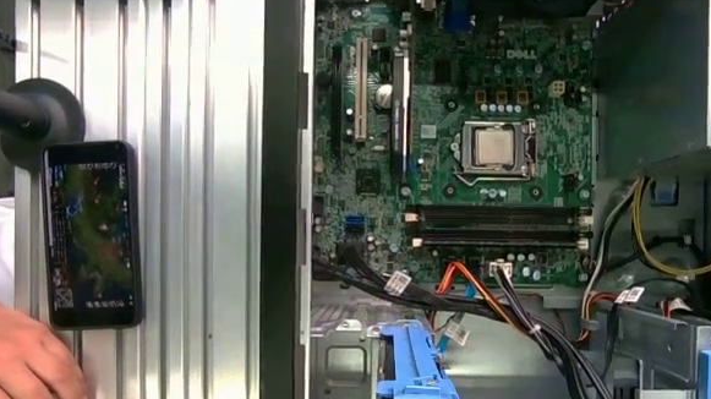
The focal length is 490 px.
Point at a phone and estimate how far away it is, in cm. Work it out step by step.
Position in the image: (88, 178)
Edges: (86, 142), (96, 328)
Apparent size = sqrt((96 - 86)^2 + (328 - 142)^2) = 186 px
Real size: about 16.5 cm
Depth = focal length * real size / apparent size = 490 * 16.5 / 186 = 43.5 cm
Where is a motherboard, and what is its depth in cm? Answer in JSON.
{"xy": [453, 145], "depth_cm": 41.9}
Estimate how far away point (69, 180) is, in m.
0.425
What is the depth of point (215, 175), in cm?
43.8
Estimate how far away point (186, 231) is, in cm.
44.0
